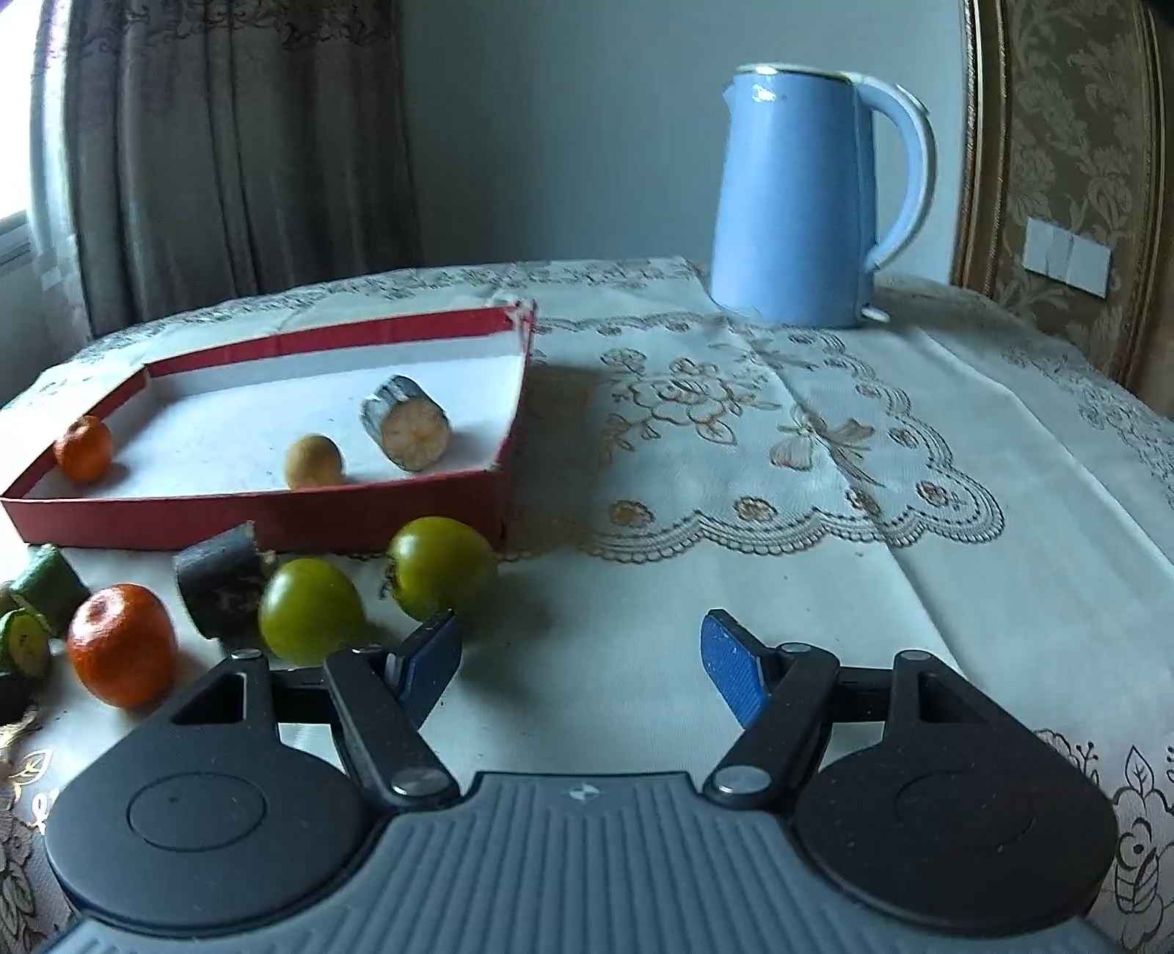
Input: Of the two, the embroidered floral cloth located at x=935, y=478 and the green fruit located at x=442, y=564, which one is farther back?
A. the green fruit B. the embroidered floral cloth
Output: B
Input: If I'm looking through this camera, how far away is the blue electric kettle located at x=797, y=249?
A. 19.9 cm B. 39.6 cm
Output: B
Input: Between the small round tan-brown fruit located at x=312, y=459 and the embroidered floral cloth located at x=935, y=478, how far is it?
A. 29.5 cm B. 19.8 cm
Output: A
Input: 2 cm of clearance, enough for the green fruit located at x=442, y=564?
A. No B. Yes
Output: A
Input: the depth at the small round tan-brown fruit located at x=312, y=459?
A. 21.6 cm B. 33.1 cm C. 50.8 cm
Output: A
